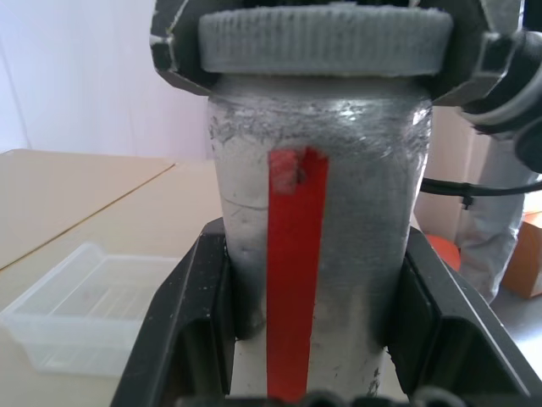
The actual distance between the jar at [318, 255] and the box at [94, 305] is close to 23.5 cm.
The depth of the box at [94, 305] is 23.8 cm.
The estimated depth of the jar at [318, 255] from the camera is 5.9 cm.
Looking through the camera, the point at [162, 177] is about 53.5 cm away.
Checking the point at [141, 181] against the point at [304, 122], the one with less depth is the point at [304, 122].
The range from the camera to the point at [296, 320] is 6.5 cm.
